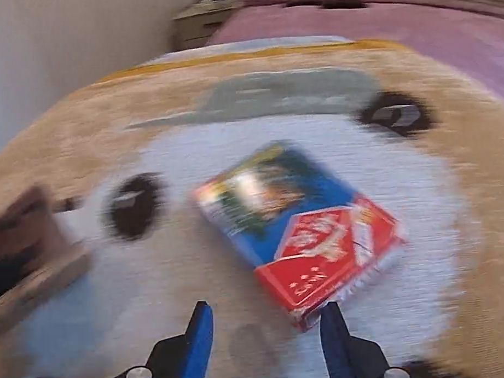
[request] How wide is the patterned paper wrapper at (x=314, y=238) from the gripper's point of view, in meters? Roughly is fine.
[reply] Around 0.06 meters
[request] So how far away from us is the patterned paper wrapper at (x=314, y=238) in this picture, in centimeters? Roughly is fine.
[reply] Around 14 centimeters
